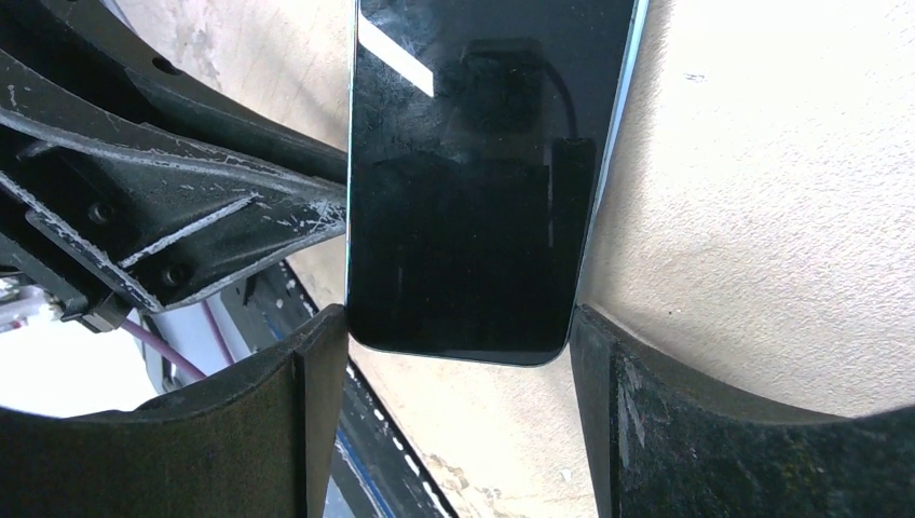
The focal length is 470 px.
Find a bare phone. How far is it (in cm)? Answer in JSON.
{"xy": [485, 75], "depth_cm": 12.3}
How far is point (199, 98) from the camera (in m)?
0.158
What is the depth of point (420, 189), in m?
0.133
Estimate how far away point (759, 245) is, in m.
0.120
